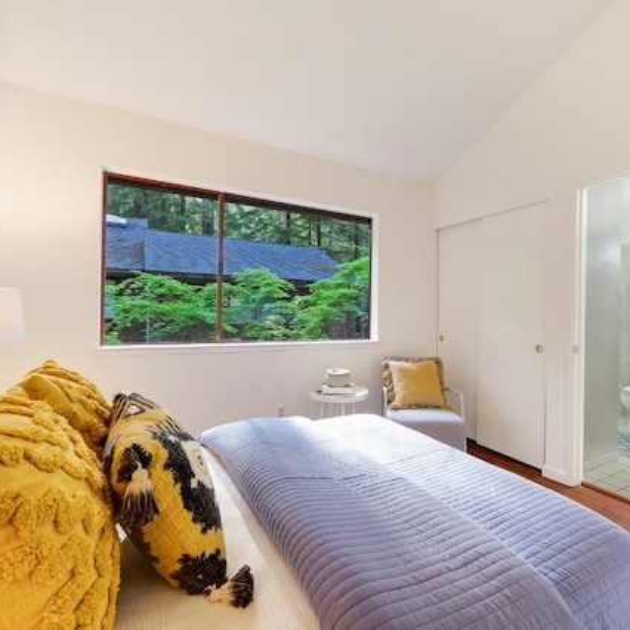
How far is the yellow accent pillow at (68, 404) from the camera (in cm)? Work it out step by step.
Edges: (17, 384), (101, 459)
Actual span ≈ 31.1 cm
Span in the image = √((101 - 17)² + (459 - 384)²) = 113 px
Focal length ≈ 400 px
Distance from the camera = focal length × actual span / span in the image = 400 × 31.1 / 113 = 110.1 cm
